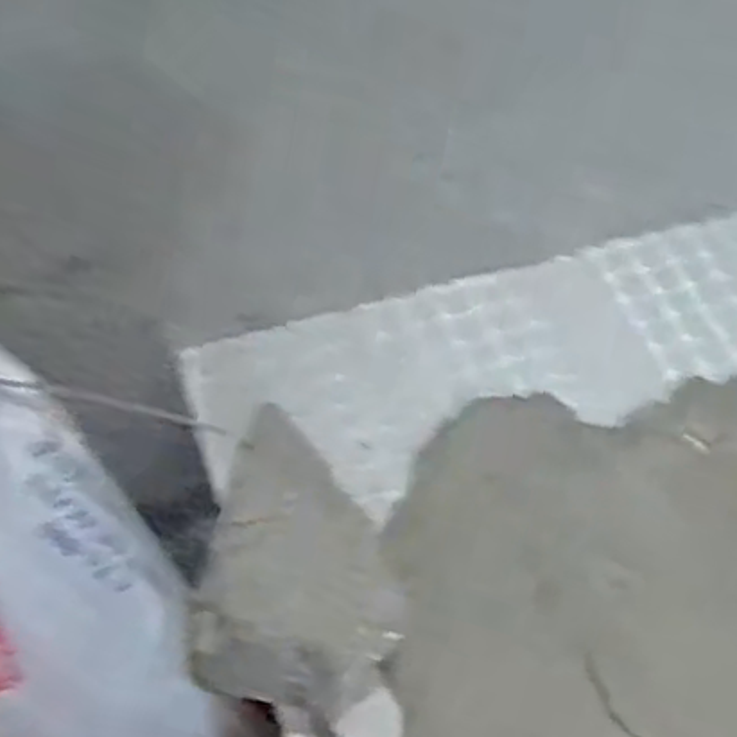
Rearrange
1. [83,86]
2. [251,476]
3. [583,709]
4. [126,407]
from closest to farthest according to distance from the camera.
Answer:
1. [251,476]
2. [583,709]
3. [83,86]
4. [126,407]

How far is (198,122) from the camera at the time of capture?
0.777 metres

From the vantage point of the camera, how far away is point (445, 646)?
0.625 metres

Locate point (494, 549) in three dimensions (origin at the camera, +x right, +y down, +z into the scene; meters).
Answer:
(0.075, 0.108, 0.660)

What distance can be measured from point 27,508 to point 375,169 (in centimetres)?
38.2

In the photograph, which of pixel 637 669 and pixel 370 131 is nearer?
pixel 637 669

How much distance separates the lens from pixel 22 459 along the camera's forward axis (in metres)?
0.602

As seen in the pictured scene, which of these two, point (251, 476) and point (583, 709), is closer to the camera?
point (251, 476)

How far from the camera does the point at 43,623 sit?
0.623 m

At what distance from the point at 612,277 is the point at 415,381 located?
0.183 metres

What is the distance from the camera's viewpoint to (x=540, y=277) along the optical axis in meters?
0.871

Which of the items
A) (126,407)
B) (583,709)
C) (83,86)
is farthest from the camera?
(126,407)

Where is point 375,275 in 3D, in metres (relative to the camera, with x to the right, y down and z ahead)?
(0.008, -0.073, 0.905)

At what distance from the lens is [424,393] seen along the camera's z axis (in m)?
0.804

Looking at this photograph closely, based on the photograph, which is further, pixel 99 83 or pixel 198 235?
pixel 198 235

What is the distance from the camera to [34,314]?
0.789 meters

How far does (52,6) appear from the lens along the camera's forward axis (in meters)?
0.687

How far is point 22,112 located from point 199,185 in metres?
0.131

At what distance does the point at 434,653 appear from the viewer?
622 mm

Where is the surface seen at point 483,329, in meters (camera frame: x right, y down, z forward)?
(0.087, -0.029, 0.841)

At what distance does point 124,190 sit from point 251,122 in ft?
0.328

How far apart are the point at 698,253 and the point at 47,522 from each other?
530 mm

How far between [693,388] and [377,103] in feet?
1.008
